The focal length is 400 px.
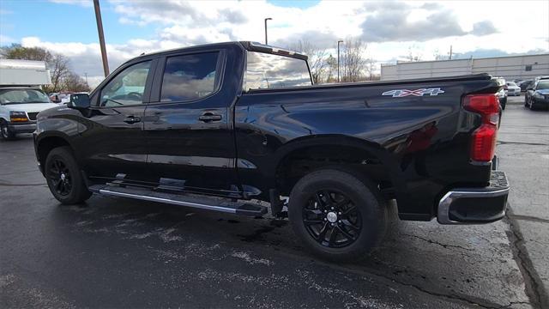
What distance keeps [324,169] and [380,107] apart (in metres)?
0.76

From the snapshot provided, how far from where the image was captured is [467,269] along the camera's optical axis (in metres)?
3.49

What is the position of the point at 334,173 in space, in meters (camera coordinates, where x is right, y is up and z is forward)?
(0.52, -0.17, 3.50)

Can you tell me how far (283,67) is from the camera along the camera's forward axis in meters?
5.01

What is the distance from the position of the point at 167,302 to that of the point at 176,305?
0.28 ft

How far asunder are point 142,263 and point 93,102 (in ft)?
7.83

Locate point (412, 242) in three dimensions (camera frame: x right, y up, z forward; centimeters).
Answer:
(139, -89, 408)

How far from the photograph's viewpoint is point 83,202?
5832mm

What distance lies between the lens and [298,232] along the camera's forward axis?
3.72 meters

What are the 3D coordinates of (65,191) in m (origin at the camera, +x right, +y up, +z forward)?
(-2.97, -0.53, 5.74)

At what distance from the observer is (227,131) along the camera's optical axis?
391 centimetres

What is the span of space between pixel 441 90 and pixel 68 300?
3260mm

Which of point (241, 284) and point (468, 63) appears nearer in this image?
point (241, 284)

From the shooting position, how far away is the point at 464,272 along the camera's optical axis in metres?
3.43

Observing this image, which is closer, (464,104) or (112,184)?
(464,104)

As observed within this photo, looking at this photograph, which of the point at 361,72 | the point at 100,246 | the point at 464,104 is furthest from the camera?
the point at 361,72

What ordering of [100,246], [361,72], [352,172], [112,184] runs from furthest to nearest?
[361,72] > [112,184] > [100,246] > [352,172]

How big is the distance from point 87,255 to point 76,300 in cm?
91

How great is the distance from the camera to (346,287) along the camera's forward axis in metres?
3.22

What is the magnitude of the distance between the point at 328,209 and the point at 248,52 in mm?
1807

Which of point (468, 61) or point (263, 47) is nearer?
point (263, 47)

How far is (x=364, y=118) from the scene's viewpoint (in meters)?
3.24

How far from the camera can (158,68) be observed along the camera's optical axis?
4.57m
